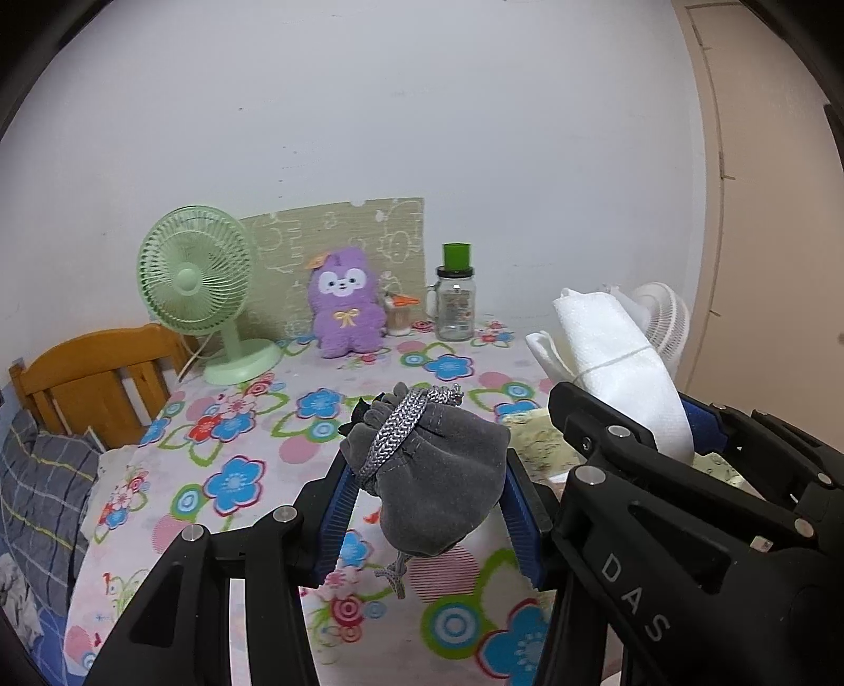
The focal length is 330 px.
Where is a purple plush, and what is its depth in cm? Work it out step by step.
Location: (349, 320)
Opposite edges: (311, 306), (376, 297)
Span in the image = sqrt((376 - 311)**2 + (306 - 297)**2) = 66 px
True span ~ 12.7 cm
Depth = focal length * true span / span in the image = 330 * 12.7 / 66 = 63.5 cm
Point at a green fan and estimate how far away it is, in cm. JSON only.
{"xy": [194, 258], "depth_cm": 37.3}
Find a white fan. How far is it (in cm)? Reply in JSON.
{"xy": [658, 311], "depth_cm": 65.1}
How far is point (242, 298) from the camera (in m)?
0.458
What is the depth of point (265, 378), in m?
0.536
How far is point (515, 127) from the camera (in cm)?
58.4
